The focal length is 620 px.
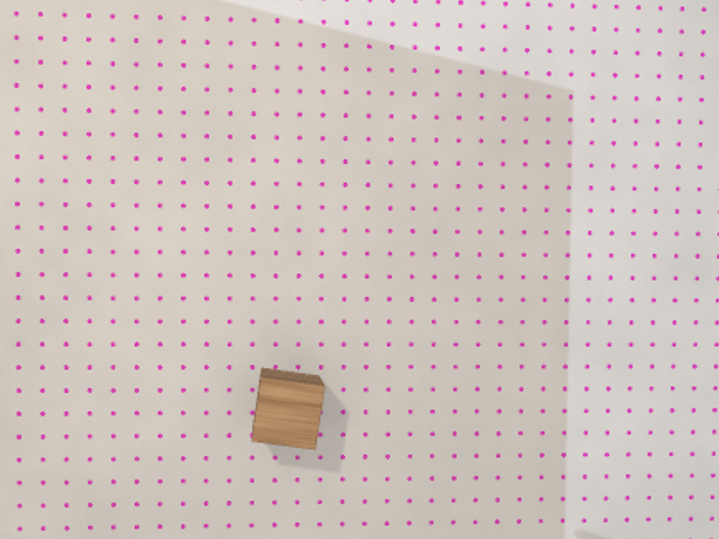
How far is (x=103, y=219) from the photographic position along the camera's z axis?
1.025 ft

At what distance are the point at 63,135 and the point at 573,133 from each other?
273 mm

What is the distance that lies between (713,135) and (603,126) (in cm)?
6.2

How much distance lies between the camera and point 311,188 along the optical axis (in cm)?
32.9

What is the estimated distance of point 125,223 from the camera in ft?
1.031

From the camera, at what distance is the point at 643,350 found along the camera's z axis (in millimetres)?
358

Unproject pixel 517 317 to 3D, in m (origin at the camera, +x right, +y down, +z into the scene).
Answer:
(0.085, 0.027, 0.347)

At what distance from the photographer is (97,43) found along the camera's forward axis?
1.023 feet

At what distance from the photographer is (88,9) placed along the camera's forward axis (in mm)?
311

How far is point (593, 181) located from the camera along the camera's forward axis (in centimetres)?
35.3

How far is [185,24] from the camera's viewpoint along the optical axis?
31.9 centimetres

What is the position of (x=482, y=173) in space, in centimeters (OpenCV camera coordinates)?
(6.5, -5.2, 34.4)
